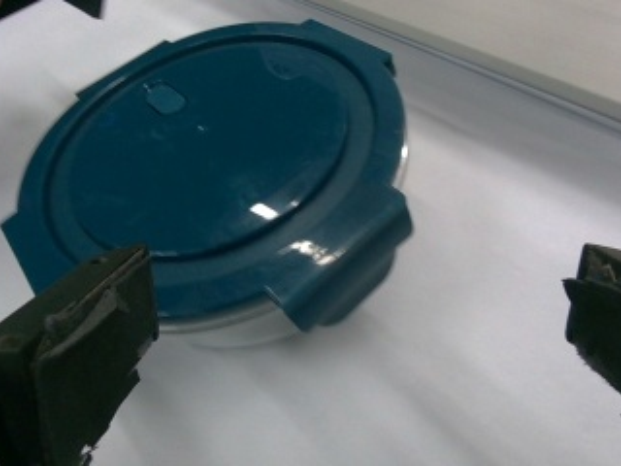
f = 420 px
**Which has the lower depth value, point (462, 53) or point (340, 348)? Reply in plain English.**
point (340, 348)

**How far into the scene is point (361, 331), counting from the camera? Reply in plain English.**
Depth: 17.8 cm.

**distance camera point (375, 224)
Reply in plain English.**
12.4 cm.

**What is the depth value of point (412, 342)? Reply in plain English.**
It's roughly 17.1 cm from the lens.

